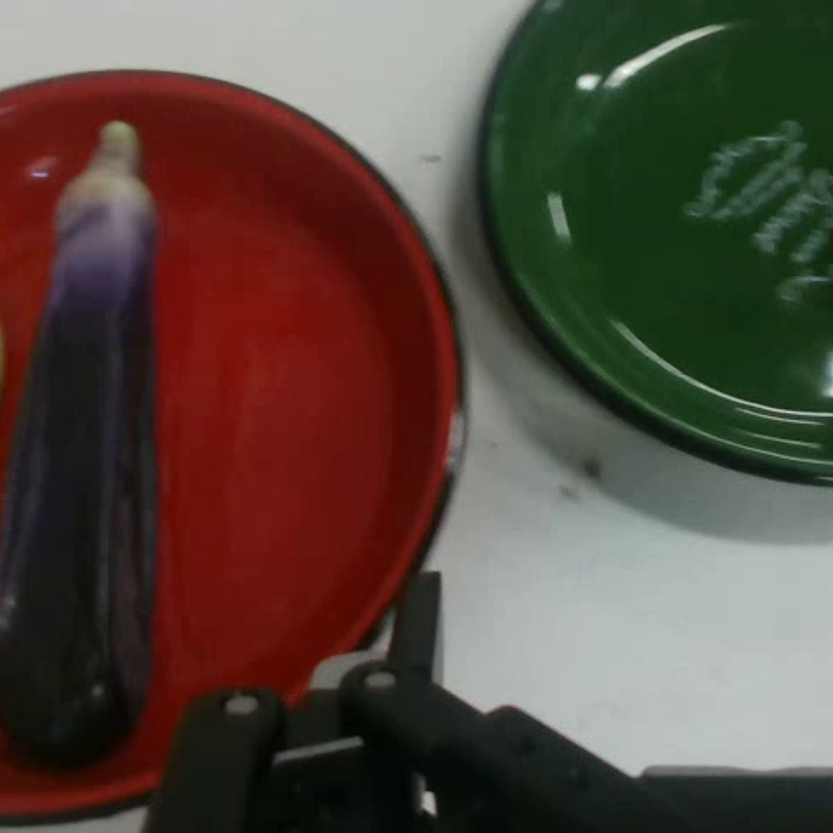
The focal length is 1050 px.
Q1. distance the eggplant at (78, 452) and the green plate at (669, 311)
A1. ~0.191 metres

